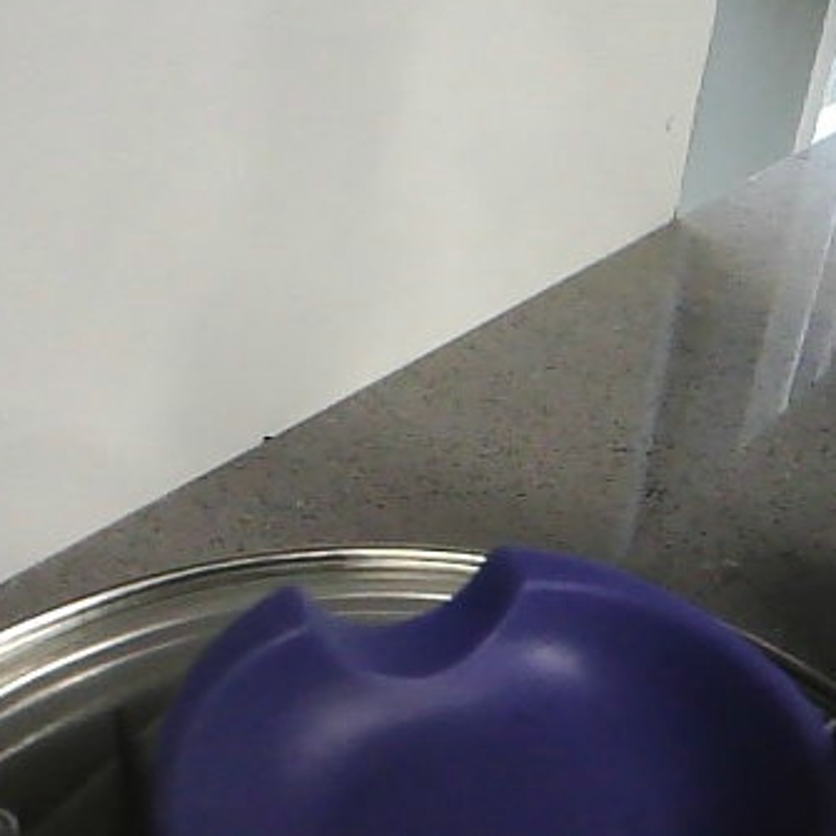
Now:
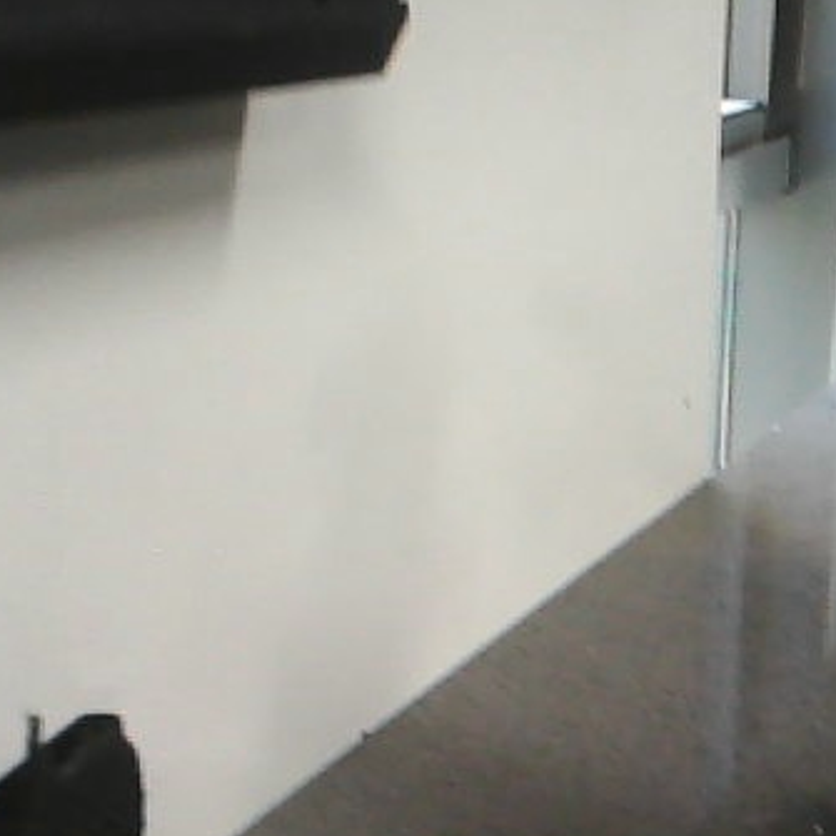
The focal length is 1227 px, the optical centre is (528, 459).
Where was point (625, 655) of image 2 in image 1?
[574, 385]
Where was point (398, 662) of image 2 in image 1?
[314, 362]
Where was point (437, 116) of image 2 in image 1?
out of view
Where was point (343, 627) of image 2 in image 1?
[252, 307]
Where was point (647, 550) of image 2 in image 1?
[605, 281]
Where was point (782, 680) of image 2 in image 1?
[748, 428]
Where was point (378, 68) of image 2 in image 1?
out of view
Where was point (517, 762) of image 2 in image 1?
[446, 483]
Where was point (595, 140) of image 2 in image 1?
out of view
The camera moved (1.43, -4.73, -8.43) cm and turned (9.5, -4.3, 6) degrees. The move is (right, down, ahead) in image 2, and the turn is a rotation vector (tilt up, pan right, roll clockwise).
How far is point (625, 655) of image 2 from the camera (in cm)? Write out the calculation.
In image 1: (574, 385)
Lens distortion: small
With the camera's turn undone = (574, 385) rotated by (-9.5, 4.3, -6) degrees = (670, 580)
Shift in y = 580 - 655 = -75 px
Pixels from centre = 580 - 459 = 121 px
Depth = (focal length · move down - pixels from centre · move ahead) / shift = (1227 · (-4.73) - 121 · (-8.43)) / (-75) = (-5803.71 - (-1020.03)) / (-75) = -4783.68 / (-75) = 63.8 cm
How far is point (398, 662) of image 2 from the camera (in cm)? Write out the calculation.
In image 1: (314, 362)
Lens distortion: small
With the camera's turn undone = (314, 362) rotated by (-9.5, 4.3, -6) degrees = (409, 584)
Shift in y = 584 - 662 = -78 px
Pixels from centre = 584 - 459 = 125 px
Depth = (focal length · move down - pixels from centre · move ahead) / shift = (1227 · (-4.73) - 125 · (-8.43)) / (-78) = (-5803.71 - (-1053.75)) / (-78) = -4749.96 / (-78) = 60.9 cm
